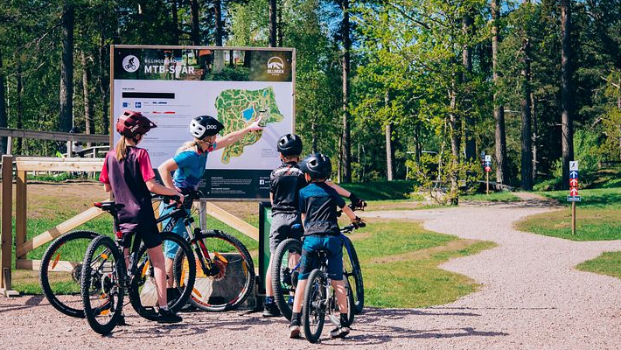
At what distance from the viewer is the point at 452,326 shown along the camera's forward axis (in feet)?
27.3

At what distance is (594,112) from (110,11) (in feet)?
127

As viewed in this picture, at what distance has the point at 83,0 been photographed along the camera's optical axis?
3345cm

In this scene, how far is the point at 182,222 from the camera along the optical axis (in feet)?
28.6

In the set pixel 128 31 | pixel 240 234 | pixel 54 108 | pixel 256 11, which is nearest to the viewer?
pixel 240 234

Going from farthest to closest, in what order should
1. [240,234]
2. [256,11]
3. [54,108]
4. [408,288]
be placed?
1. [54,108]
2. [256,11]
3. [240,234]
4. [408,288]

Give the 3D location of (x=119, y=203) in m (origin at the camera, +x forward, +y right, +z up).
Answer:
(7.84, -1.89, -0.28)

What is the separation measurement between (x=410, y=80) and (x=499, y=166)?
46.9ft

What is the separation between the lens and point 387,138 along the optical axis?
5480 cm

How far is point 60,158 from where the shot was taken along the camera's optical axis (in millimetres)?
10236

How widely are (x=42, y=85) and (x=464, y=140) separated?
135 ft

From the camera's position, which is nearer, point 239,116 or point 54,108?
point 239,116

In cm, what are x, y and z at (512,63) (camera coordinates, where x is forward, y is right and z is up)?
(3764, 953, 527)

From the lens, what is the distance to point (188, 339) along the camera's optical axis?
290 inches

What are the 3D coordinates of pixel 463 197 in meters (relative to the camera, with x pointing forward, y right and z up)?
(35.10, 6.74, -0.98)

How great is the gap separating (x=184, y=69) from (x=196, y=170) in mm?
2071

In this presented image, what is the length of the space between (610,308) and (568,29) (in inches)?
1252

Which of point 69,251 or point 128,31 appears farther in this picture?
point 128,31

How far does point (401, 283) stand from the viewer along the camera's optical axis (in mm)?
13160

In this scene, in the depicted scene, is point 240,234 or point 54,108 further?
point 54,108

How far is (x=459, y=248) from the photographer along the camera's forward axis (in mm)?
18500

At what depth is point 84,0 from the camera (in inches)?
1318

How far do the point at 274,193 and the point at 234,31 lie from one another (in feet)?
165
